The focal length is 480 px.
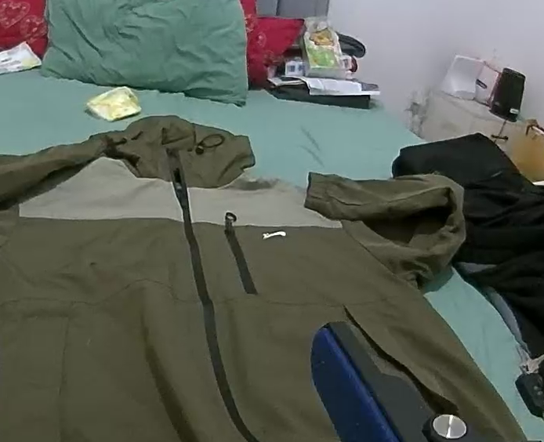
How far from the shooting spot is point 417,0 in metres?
2.14

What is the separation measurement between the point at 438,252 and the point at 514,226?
0.526 ft

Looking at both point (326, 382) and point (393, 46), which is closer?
point (326, 382)

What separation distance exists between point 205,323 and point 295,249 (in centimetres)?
21.2

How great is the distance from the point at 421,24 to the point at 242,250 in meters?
2.01

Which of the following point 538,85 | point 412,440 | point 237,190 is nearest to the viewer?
point 412,440

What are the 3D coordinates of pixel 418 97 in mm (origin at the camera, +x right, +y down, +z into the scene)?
(791, -621, 2407)

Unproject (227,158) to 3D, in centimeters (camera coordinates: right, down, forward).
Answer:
(-7.6, -10.8, 83.4)

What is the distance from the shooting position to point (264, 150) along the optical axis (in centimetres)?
104.7

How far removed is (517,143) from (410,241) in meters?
1.70

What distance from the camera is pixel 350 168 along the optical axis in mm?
1054

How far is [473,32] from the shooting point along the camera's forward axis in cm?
229.6

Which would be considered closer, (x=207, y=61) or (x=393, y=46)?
(x=207, y=61)

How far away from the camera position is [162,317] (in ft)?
1.52

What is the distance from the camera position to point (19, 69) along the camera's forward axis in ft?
4.19

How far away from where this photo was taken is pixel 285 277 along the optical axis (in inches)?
24.61

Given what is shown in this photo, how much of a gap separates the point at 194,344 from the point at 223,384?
0.05m

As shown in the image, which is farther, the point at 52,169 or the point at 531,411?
the point at 52,169

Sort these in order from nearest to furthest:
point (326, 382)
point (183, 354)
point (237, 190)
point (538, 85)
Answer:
point (326, 382) < point (183, 354) < point (237, 190) < point (538, 85)

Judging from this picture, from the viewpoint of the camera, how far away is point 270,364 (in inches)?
18.90

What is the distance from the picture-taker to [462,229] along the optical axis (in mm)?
713

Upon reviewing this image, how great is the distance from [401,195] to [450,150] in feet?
0.84

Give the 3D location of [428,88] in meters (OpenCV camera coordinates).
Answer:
(0.846, -0.665, 2.394)
